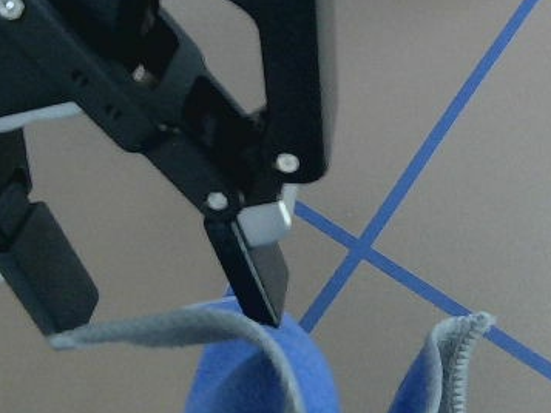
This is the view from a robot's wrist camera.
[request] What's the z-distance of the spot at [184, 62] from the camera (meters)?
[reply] About 0.170 m from the camera.
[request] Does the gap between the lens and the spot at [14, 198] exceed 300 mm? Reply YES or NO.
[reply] NO
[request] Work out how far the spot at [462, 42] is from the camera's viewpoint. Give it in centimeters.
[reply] 57.6 cm from the camera.
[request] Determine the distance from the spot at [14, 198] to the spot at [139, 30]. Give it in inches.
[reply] About 2.7 in, straight-line.
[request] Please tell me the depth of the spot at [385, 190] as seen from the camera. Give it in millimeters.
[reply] 522 mm from the camera.
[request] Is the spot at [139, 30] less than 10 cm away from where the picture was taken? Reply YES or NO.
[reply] NO
